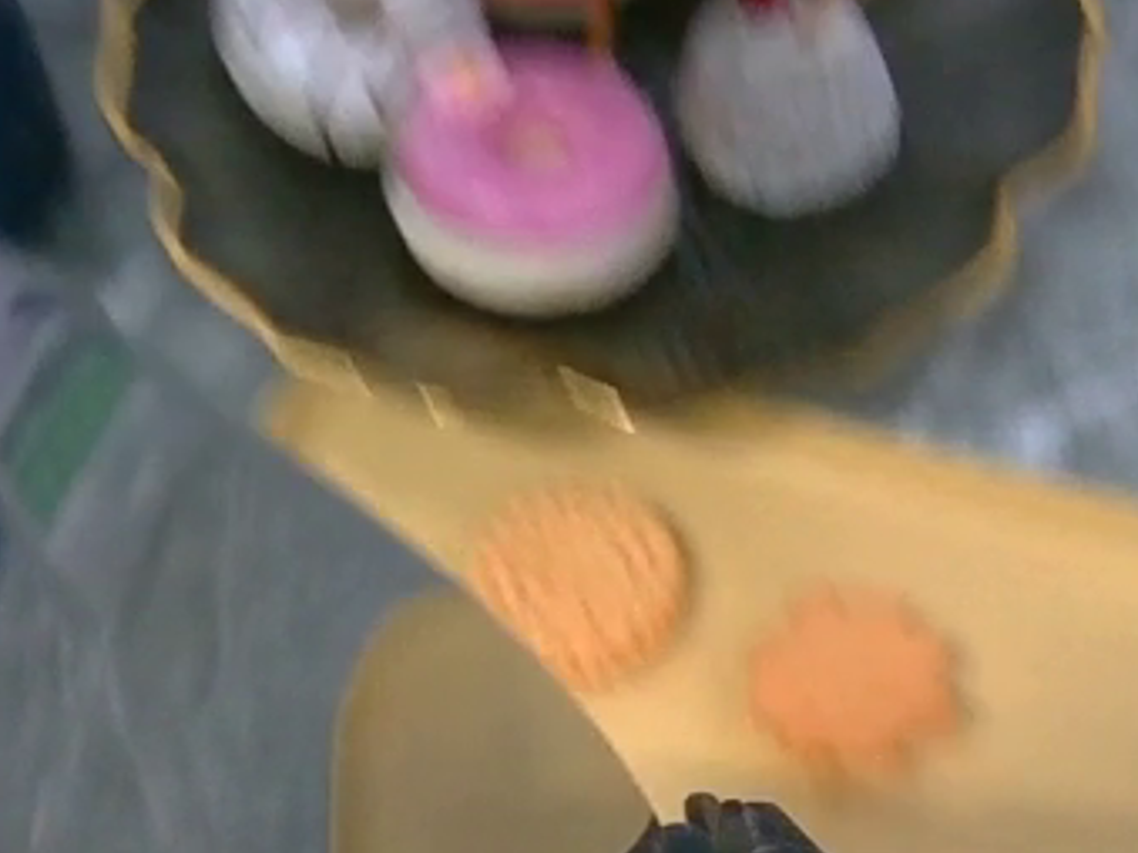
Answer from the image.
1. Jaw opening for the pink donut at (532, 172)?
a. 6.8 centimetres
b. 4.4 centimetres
a.
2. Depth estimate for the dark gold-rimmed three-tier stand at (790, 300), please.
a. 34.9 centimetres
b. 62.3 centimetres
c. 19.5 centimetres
a.
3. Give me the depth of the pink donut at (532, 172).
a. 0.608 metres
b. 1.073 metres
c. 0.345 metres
c.
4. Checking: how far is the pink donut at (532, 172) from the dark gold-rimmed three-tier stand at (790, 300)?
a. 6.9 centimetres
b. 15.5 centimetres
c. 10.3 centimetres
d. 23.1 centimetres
a.
